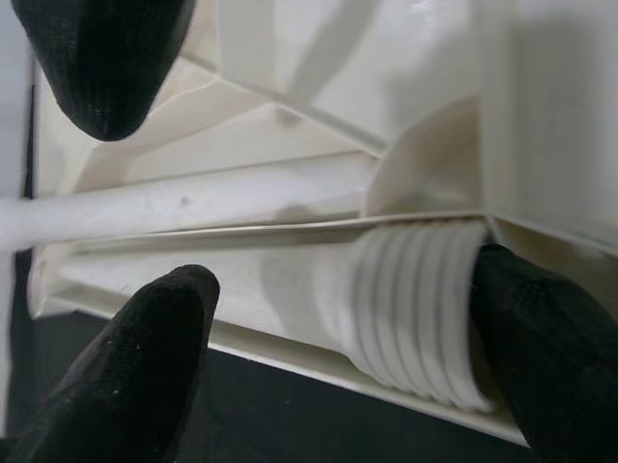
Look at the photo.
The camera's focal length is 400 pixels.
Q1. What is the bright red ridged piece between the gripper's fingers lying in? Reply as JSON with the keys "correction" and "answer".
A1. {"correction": "The ridged piece is off-white, not bright red.", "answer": "It is lying in a pale moulded compartment."}

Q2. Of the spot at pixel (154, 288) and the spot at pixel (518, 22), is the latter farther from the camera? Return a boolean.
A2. true

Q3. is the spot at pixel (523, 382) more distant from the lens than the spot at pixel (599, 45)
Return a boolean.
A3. false

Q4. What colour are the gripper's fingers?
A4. Black

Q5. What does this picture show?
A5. A close-up of dark gripper fingers around a pale plastic piece with a ridged end, which lies in a white moulded tray or holder next to a smooth white rod.

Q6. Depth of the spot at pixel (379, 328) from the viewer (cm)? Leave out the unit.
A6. 9.3

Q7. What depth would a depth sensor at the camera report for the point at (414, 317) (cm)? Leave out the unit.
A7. 8.7

